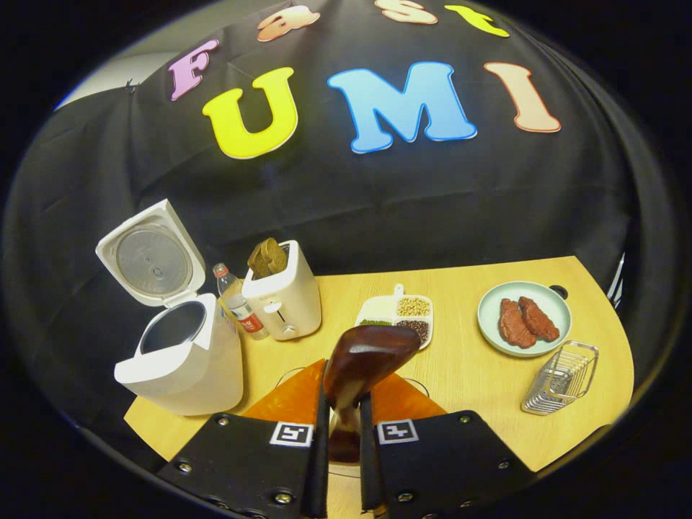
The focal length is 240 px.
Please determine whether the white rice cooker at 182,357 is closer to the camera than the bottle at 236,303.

yep

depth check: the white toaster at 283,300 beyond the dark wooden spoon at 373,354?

yep

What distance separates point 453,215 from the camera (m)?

0.571

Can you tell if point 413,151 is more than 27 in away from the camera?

nope

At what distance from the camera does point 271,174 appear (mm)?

595

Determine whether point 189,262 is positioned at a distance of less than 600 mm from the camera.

yep

